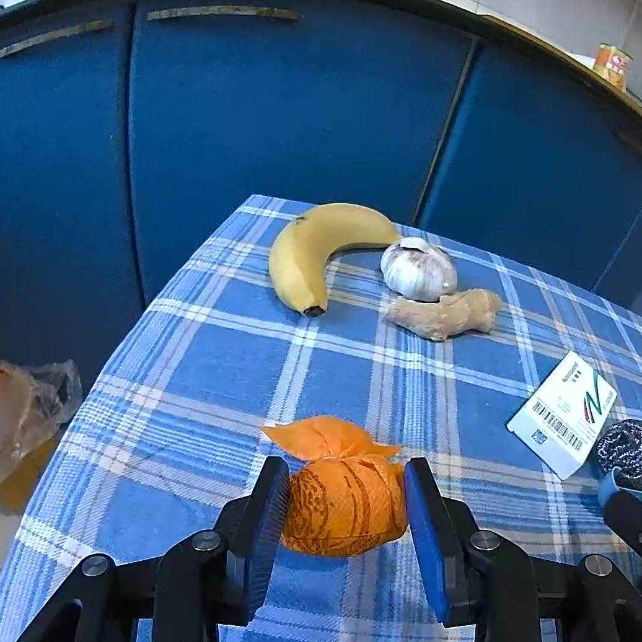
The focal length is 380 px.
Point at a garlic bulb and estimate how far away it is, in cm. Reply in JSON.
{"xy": [418, 271], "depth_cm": 25.2}
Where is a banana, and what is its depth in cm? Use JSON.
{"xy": [328, 229], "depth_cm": 26.3}
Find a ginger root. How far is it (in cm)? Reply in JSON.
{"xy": [466, 310], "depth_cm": 24.5}
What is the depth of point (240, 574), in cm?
7.0
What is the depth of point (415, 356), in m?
0.231
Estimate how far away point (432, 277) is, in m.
0.252
